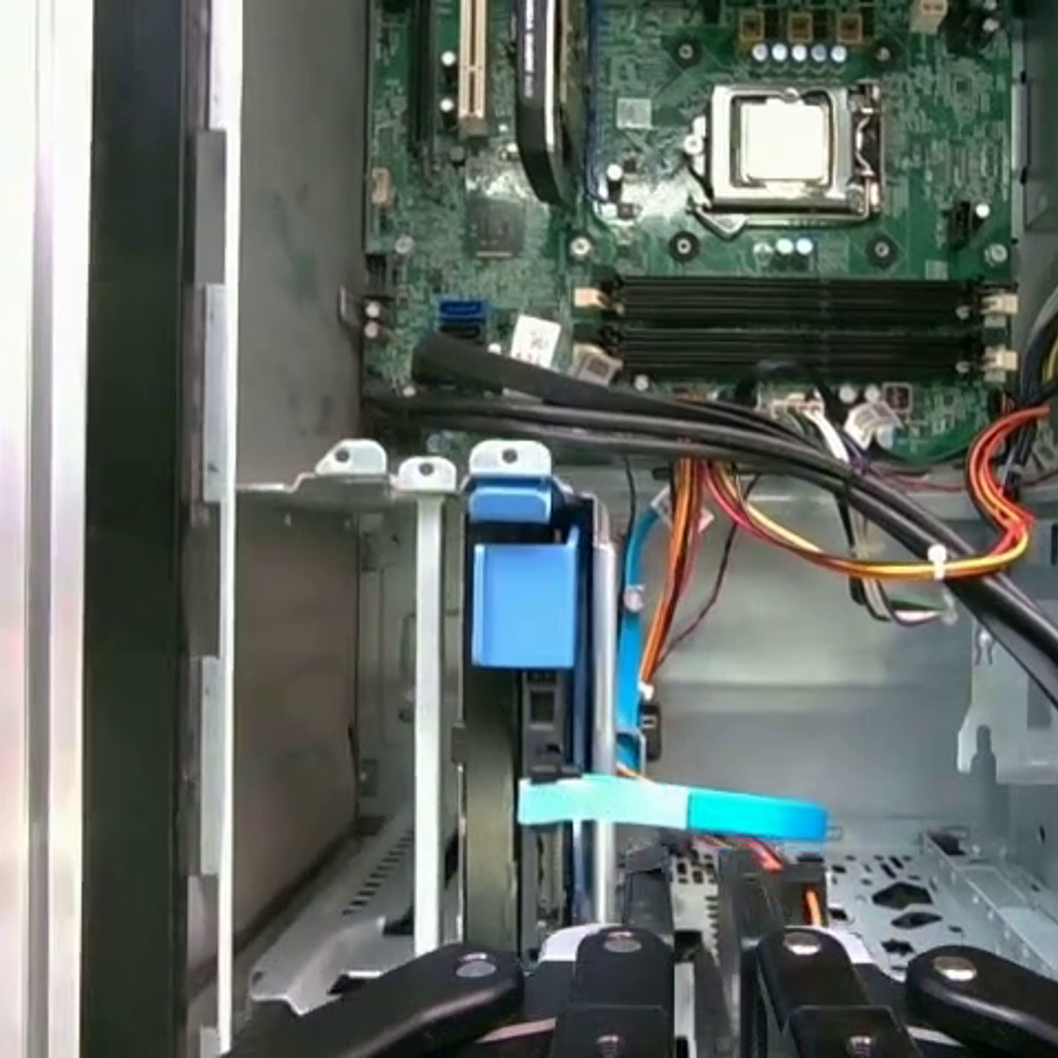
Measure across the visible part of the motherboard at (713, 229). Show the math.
Physical span ≈ 24.6 cm
Endpoints: (366, 229), (1010, 229)
Span in pixels = 1010 - 366 = 644 px
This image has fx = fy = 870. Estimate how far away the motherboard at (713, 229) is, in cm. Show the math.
Depth = focal length × physical span / span in pixels = 870 × 24.6 / 644 = 33.2 cm
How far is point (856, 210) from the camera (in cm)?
32.9
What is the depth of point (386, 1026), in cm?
9.0
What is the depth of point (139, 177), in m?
0.17
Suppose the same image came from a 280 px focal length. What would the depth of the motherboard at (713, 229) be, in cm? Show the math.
Depth = focal length × physical span / span in pixels = 280 × 24.6 / 644 = 10.7 cm
